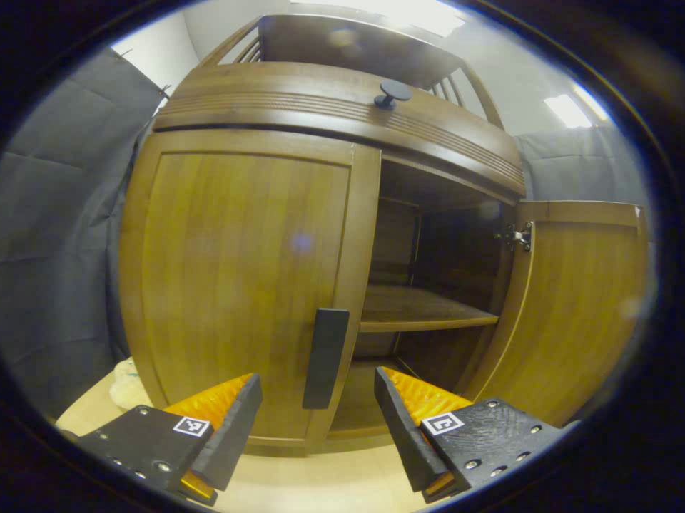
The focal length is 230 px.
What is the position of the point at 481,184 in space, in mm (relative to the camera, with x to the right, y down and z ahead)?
(226, -129, 300)

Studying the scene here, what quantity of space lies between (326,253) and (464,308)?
0.344 meters

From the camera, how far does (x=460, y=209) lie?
1.626 feet

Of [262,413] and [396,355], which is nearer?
[262,413]

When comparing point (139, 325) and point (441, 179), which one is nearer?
point (139, 325)

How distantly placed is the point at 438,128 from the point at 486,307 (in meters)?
0.382

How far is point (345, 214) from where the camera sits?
0.239 metres

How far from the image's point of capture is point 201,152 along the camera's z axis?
0.185 meters

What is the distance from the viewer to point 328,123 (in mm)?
221

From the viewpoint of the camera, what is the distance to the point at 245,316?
0.218m

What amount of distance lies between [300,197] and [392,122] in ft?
0.550

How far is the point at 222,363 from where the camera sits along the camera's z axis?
21.4 centimetres

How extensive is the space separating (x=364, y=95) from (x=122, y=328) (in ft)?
4.163

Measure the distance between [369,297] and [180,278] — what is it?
0.337 metres

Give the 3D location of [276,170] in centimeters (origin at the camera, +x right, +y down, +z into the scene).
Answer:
(-6.5, -10.1, 21.1)

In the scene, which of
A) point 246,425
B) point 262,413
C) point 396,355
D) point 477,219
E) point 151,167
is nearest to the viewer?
point 246,425

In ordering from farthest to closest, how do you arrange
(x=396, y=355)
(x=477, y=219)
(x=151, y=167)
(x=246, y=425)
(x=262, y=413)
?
1. (x=396, y=355)
2. (x=477, y=219)
3. (x=262, y=413)
4. (x=151, y=167)
5. (x=246, y=425)

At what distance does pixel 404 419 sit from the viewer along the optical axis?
3.22 inches

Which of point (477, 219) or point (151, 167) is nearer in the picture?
point (151, 167)

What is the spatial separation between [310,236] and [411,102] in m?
0.267

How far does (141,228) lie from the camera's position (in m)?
0.170

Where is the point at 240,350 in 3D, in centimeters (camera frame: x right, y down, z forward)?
(-11.3, 12.2, 22.0)

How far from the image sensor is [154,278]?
180 millimetres
